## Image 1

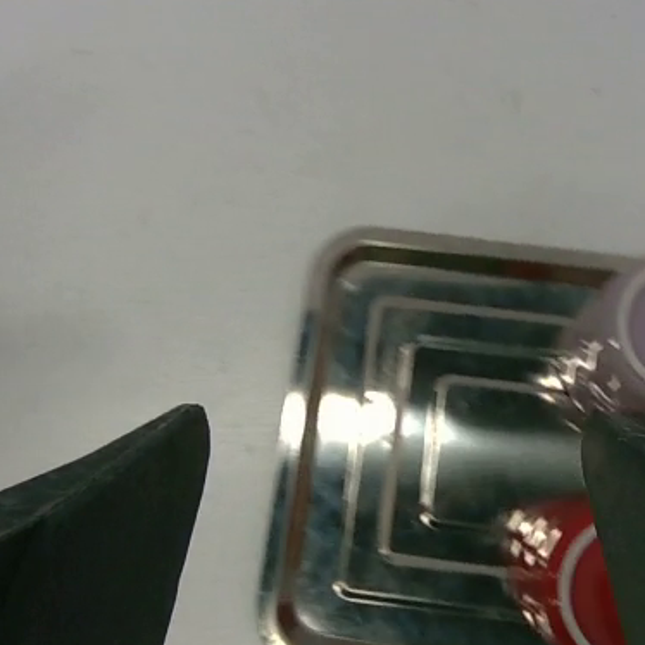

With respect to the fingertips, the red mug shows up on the right side of the frame.
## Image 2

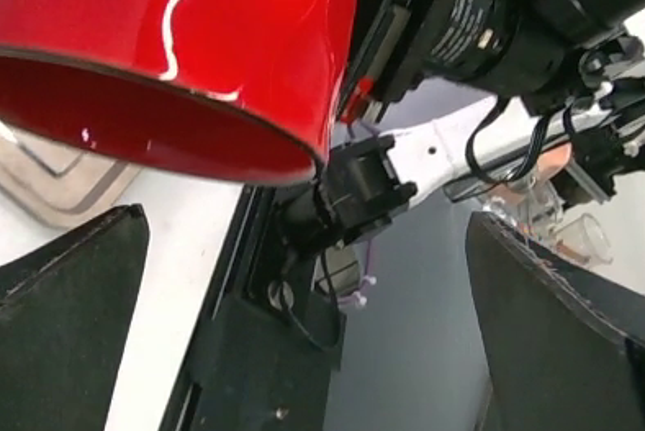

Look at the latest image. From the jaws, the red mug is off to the left as seen in the photo.
